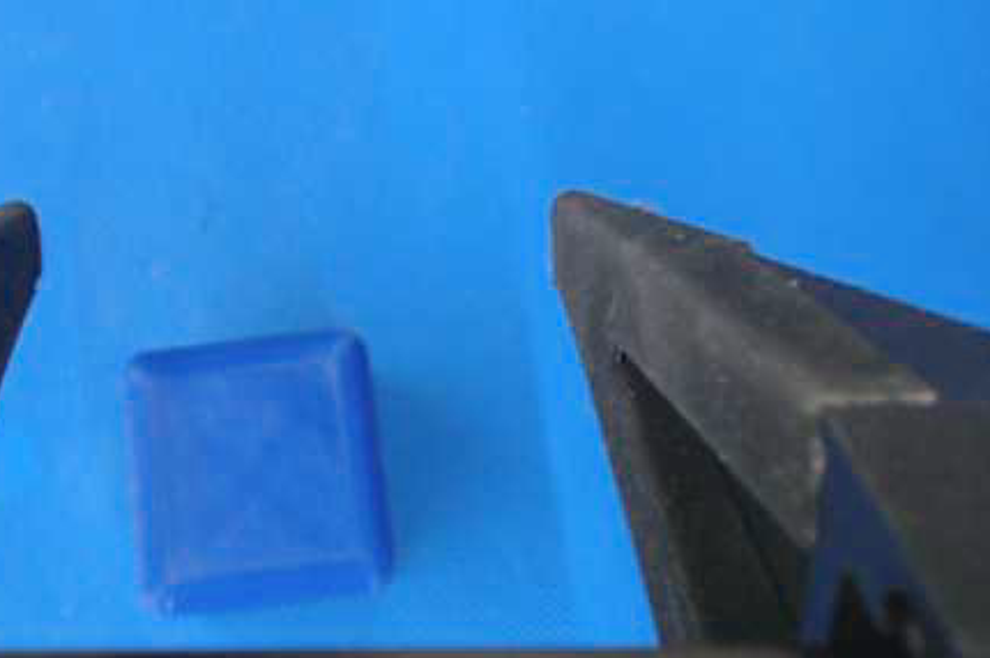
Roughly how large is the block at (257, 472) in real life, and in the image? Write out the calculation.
True size ≈ 4.0 cm
Edge pixels: (246, 336), (268, 605)
Size in the image = sqrt((268 - 246)^2 + (605 - 336)^2) = 270 px
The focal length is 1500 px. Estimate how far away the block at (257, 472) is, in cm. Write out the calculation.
Distance from the camera = focal length * true size / size in the image = 1500 * 4.0 / 270 = 22.2 cm
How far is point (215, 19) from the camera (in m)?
0.281
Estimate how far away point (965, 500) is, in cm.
8.0
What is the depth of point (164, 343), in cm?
26.6
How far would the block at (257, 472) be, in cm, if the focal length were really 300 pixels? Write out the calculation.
Distance from the camera = focal length * true size / size in the image = 300 * 4.0 / 270 = 4.4 cm
